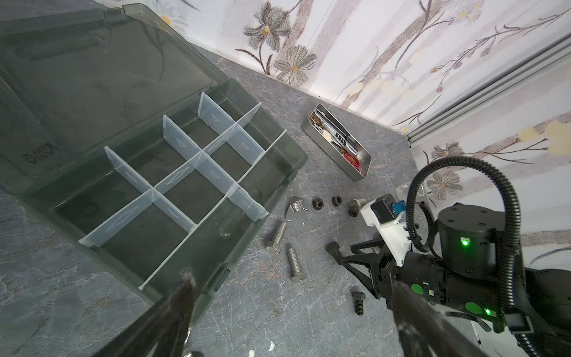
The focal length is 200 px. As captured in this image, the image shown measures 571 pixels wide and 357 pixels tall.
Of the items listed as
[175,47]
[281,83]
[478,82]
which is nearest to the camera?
[175,47]

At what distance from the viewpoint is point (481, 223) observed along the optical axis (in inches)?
8.47

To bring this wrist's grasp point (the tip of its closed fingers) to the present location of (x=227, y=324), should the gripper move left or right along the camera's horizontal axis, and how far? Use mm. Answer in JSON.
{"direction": "left", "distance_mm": 85}

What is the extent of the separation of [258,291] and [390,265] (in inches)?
7.71

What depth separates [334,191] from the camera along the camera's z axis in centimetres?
45.9

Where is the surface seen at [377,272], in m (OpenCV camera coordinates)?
(0.127, 0.133, 0.296)

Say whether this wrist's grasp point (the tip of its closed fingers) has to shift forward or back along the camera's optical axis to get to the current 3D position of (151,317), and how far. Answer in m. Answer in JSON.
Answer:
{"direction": "back", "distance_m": 0.025}

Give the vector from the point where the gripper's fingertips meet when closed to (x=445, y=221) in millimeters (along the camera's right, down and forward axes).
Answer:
(181, -1, 140)

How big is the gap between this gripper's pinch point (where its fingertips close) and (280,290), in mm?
250

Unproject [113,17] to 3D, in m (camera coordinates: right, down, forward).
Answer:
(-0.297, -0.245, 0.330)

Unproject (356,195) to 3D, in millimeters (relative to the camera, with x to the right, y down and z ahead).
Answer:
(160, 44, 496)

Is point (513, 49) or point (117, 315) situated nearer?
point (117, 315)

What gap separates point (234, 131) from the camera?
0.328 m

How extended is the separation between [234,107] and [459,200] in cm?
78.2

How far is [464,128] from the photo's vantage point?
70.4 centimetres

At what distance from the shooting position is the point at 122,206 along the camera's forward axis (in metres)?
0.248

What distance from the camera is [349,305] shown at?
1.215 feet

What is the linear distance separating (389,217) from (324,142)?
23.5cm

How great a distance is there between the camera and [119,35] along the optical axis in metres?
0.326

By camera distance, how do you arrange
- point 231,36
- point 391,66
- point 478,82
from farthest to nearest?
point 478,82 > point 391,66 > point 231,36

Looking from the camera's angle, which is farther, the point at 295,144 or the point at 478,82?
the point at 478,82

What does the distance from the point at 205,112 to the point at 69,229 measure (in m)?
0.214

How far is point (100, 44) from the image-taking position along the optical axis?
305 mm

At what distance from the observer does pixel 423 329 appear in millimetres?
71

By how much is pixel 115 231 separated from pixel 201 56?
304mm

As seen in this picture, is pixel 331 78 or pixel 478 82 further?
pixel 478 82

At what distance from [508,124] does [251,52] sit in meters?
0.781
